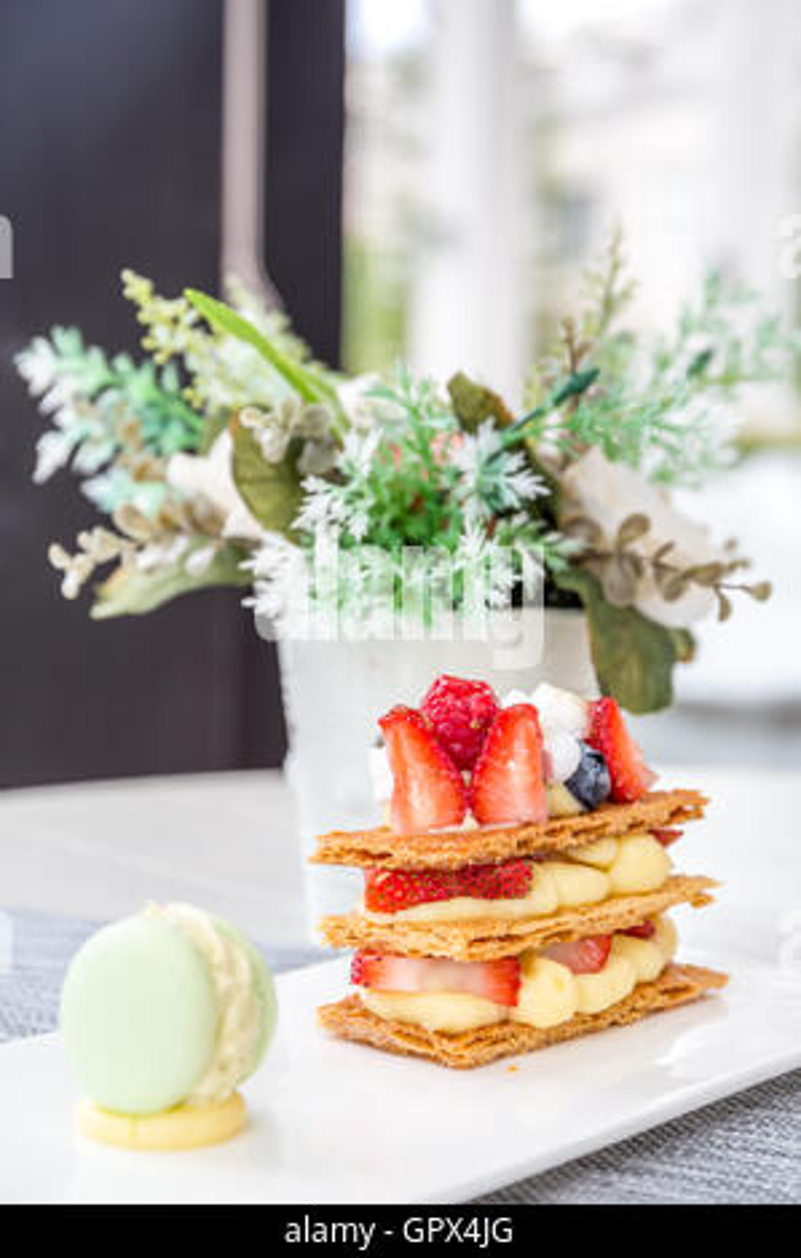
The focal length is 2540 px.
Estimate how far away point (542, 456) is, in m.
0.695
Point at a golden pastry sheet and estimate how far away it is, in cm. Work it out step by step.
Pixel: (513, 1031)
Endpoints: (325, 1026), (721, 983)
Apparent size = sqrt((721 - 325)^2 + (1026 - 983)^2) = 398 px
Physical size: about 9.3 cm
Depth = focal length * physical size / apparent size = 2540 * 9.3 / 398 = 59.4 cm
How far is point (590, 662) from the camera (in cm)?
70.4
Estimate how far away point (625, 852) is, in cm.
63.6
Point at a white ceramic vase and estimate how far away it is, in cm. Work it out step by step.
Pixel: (365, 694)
Endpoints: (293, 790), (574, 611)
Apparent size = sqrt((574 - 293)^2 + (790 - 611)^2) = 333 px
Physical size: about 9.3 cm
Depth = focal length * physical size / apparent size = 2540 * 9.3 / 333 = 70.9 cm
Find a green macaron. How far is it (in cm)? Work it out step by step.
Pixel: (164, 1010)
Endpoints: (73, 1063), (261, 956)
Apparent size = sqrt((261 - 73)^2 + (1063 - 956)^2) = 216 px
Physical size: about 4.5 cm
Depth = focal length * physical size / apparent size = 2540 * 4.5 / 216 = 52.9 cm
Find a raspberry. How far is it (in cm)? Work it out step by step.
Pixel: (462, 715)
Endpoints: (454, 678), (470, 766)
Apparent size = sqrt((470 - 454)^2 + (766 - 678)^2) = 89 px
Physical size: about 2.2 cm
Depth = focal length * physical size / apparent size = 2540 * 2.2 / 89 = 62.8 cm
